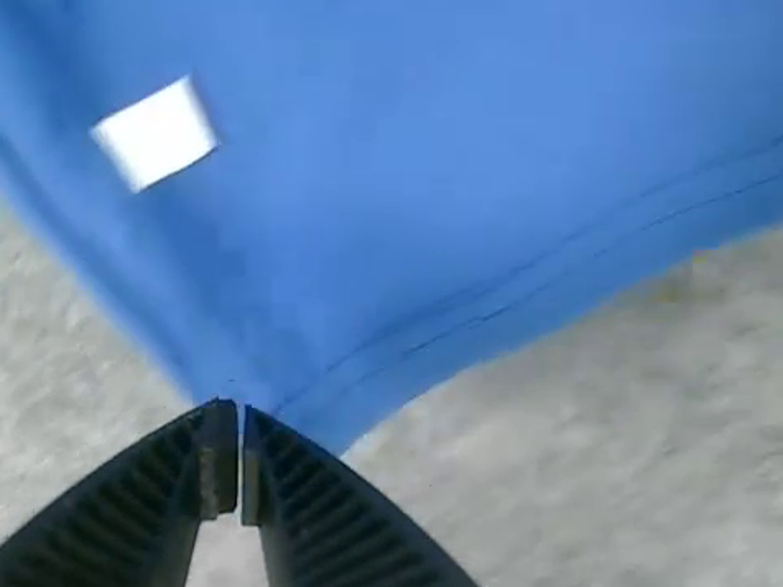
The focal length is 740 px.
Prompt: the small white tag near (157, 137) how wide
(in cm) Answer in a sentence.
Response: A grasp on the small white tag near (157, 137) requires a jaw opening of about 2.1 centimeters.

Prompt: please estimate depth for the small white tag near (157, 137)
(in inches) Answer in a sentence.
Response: Measured from the camera, the small white tag near (157, 137) is 6.1 inches away.

